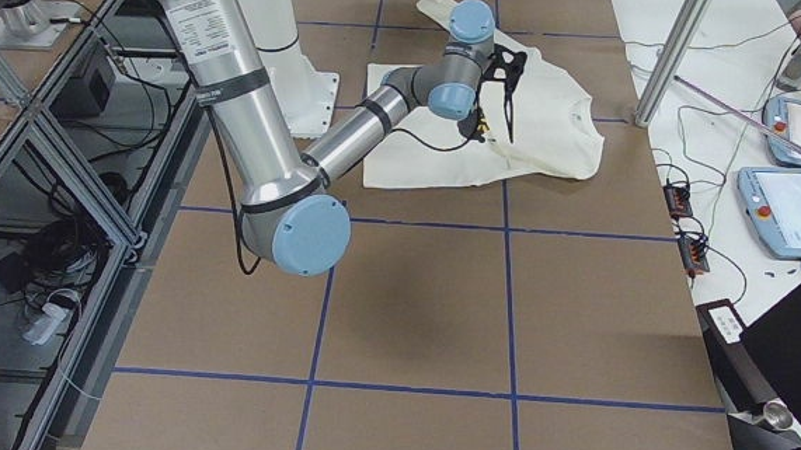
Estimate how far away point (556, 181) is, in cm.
132.5
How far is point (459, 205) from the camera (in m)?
1.28
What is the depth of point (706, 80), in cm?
171.8
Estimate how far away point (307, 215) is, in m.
0.69
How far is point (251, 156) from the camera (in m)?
0.67
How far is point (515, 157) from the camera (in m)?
1.35
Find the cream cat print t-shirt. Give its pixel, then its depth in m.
(556, 131), 1.436 m
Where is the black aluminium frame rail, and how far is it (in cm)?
(163, 129), 244.5 cm
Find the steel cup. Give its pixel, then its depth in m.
(775, 412), 1.070 m
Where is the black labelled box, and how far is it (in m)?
(744, 380), 1.073 m
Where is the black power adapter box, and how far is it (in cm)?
(86, 96), 242.6 cm
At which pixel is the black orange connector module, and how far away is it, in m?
(678, 199), 1.379 m
